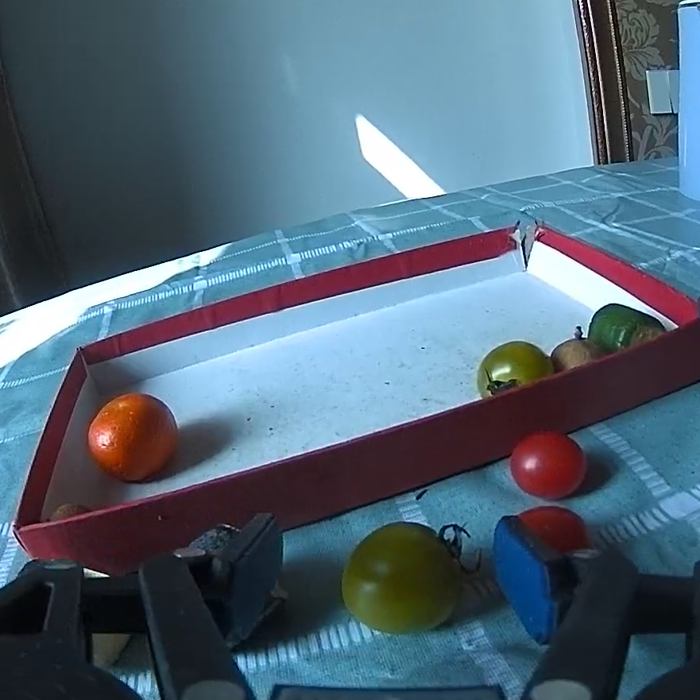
### Which side of the image would the yellow-green tomato at (403,580) move toward on its way to the orange at (133,436), the left or the right?
left

### Relative to the orange at (133,436), is the yellow-green tomato at (403,580) farther from or closer to the camera?
closer

### Going from the green fruit at (513,365) to the yellow-green tomato at (403,580), what are the camera-frame left/right, up/down and forward/back distances?
5 cm left, 6 cm down, 9 cm back

### Does the yellow-green tomato at (403,580) span more than 2 cm in width? Reply YES or NO.
YES

### In this photo, would you say the yellow-green tomato at (403,580) is down or up from the orange at (133,436)?
down

